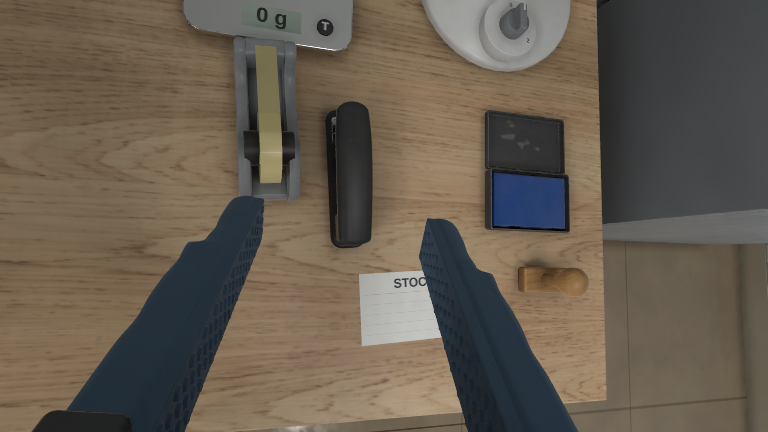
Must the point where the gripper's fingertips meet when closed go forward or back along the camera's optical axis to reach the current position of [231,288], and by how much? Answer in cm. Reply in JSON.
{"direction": "back", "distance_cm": 5.1}

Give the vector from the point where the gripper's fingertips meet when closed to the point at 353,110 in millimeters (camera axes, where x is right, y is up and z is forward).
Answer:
(-15, 107, 272)

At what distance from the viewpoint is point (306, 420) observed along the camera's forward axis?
0.457 meters

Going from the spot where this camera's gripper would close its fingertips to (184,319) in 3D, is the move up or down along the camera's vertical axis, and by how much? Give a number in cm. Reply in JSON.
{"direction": "down", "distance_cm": 1.7}

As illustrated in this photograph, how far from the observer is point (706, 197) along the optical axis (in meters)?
0.694

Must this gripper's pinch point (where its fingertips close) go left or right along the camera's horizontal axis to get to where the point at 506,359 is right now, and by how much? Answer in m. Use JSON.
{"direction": "right", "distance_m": 0.041}

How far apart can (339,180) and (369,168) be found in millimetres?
32

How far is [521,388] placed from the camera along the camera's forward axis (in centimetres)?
9.0

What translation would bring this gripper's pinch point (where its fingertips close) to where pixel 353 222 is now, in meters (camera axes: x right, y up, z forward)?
(-0.015, -0.002, 0.274)

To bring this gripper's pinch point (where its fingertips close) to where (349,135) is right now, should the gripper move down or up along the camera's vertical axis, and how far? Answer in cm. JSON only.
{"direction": "up", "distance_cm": 8.2}

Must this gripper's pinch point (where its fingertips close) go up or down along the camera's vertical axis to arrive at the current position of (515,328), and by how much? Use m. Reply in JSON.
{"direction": "down", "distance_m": 0.023}

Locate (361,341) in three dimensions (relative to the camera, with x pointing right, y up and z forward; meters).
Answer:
(-0.024, -0.134, 0.481)

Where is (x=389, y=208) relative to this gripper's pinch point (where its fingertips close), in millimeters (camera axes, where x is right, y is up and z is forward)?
(21, 13, 335)

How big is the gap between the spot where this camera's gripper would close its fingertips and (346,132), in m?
0.281

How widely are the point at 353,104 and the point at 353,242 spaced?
135 mm

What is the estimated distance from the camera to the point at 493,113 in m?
0.548

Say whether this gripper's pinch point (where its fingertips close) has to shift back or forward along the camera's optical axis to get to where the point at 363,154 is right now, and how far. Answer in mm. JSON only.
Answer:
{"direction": "forward", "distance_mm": 271}

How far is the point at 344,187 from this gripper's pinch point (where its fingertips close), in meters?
0.271

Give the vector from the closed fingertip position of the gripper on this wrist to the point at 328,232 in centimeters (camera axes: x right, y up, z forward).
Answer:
(-4.4, -1.3, 31.3)

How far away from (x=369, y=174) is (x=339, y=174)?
0.097ft
